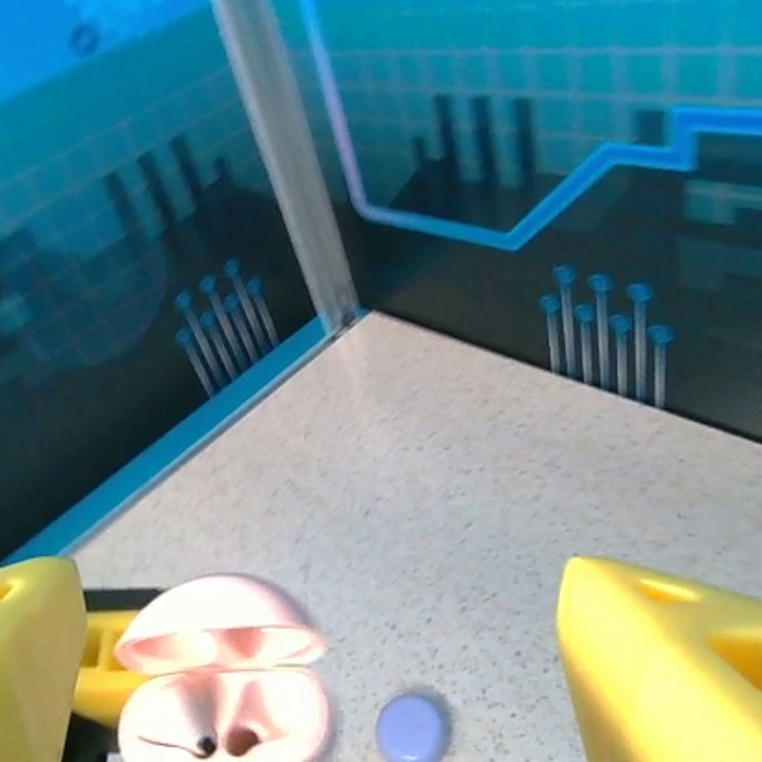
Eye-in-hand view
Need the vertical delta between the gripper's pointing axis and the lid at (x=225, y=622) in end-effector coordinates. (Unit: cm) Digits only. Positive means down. +6.3
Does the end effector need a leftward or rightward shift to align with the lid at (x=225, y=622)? left
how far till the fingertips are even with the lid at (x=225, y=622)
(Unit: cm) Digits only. 5.1
